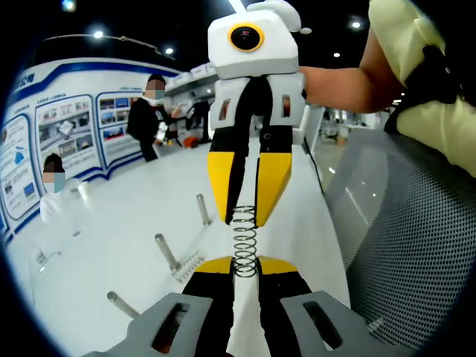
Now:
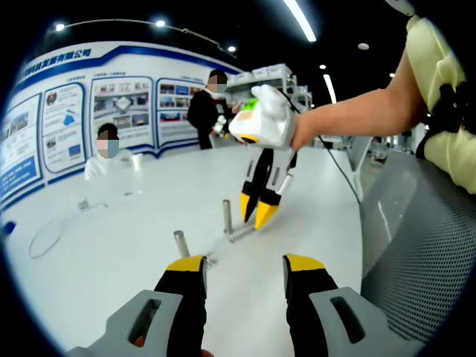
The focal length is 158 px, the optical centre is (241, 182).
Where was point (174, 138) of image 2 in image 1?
[120, 155]
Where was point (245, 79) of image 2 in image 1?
[183, 80]
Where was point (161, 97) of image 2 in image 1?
[101, 114]
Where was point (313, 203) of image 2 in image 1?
hidden
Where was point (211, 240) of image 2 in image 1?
[158, 282]
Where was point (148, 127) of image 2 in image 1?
[93, 148]
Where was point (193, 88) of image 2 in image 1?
[132, 99]
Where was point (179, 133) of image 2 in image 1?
[124, 148]
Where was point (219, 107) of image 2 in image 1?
[158, 114]
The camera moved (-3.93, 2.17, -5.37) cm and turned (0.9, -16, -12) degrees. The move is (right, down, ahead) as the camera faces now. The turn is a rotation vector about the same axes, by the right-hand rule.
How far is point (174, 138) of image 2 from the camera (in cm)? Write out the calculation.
Same point in image 1: (120, 155)
Lens distortion: too large to triangulate
Depth ≈ 225.4 cm
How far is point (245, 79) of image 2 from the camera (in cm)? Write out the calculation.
Same point in image 1: (183, 80)
Lens distortion: too large to triangulate
Depth ≈ 227.0 cm
